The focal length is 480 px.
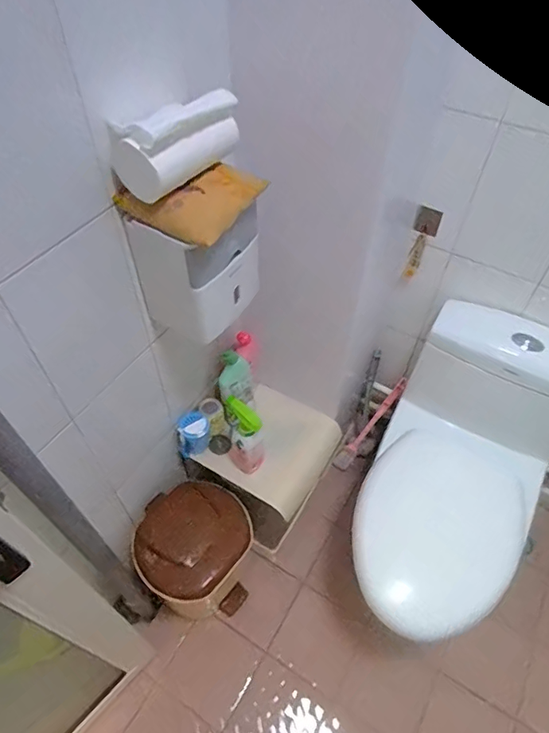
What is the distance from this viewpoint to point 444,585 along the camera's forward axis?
1047 mm

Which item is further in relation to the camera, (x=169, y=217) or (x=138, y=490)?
(x=138, y=490)

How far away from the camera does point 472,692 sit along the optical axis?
118.7 centimetres

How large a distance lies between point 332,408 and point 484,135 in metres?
0.695

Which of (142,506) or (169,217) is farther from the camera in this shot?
(142,506)

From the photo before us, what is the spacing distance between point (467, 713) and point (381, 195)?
125.4 cm

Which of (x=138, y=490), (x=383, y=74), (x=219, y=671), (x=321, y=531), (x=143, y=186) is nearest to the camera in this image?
(x=143, y=186)

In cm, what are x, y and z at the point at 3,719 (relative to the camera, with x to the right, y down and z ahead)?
(-45.0, 58.6, 79.0)

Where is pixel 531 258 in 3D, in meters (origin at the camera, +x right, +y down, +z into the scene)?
(0.553, -0.232, 1.021)

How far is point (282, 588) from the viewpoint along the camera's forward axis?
131.5 centimetres

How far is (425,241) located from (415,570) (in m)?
0.756

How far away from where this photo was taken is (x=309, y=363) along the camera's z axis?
1204 millimetres

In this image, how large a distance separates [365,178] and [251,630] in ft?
3.787

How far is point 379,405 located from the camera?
1.485m

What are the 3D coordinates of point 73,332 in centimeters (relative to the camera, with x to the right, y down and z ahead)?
(-32.8, -5.5, 77.5)

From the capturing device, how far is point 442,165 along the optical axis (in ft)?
3.233

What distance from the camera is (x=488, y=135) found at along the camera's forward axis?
3.009 ft

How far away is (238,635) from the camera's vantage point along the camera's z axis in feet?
4.092

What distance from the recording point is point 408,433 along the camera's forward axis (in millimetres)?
1173

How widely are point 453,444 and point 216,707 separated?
869 mm

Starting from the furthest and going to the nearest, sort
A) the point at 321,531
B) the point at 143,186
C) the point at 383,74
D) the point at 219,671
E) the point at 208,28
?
the point at 321,531, the point at 219,671, the point at 383,74, the point at 208,28, the point at 143,186

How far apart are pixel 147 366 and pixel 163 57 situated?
633mm

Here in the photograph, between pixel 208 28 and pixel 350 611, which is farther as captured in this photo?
pixel 350 611
